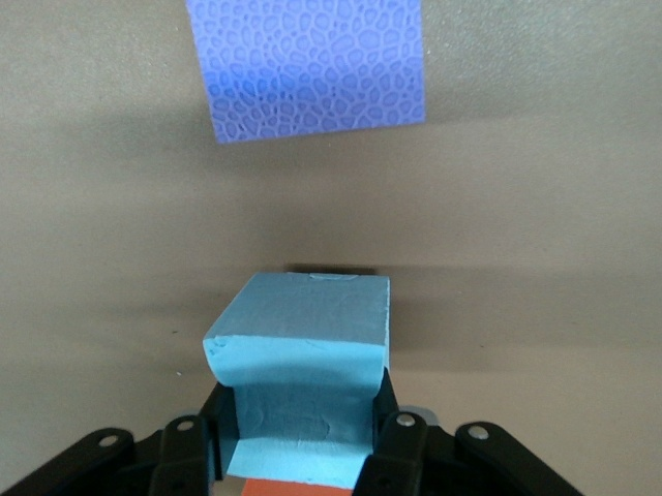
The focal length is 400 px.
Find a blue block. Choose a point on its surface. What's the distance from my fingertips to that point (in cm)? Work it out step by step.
Where the fingertips would meet: pixel (307, 395), depth ≈ 16.4 cm
Blue block: pixel (300, 341), depth ≈ 13.7 cm
Forward = object depth − fingertip depth = 13.7 − 16.4 = -2.7 cm
Right of the fingertips ≈ -0.1 cm
Down from the fingertips ≈ -2.8 cm
Distance = √(forward² + right² + down²) = √((-2.7)² + (-0.1)² + (-2.8)²) = 3.9 cm
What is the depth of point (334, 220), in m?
0.184
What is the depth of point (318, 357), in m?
0.136
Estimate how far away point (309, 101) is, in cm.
16.2
